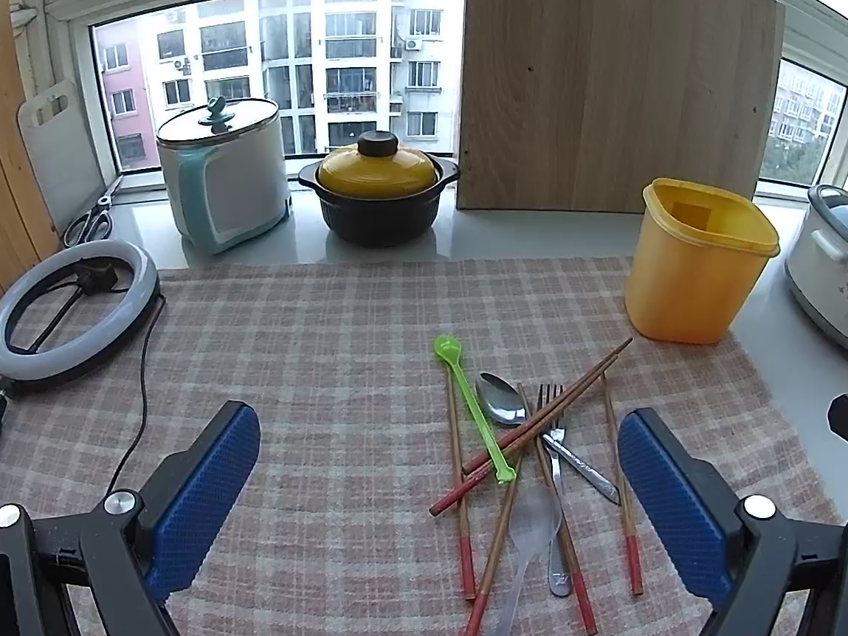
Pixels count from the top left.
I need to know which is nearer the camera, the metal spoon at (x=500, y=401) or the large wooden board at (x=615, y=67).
the metal spoon
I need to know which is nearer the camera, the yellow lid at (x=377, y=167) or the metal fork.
the metal fork
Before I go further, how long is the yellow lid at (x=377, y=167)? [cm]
13.8 centimeters
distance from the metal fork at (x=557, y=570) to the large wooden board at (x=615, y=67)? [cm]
60.0 centimeters
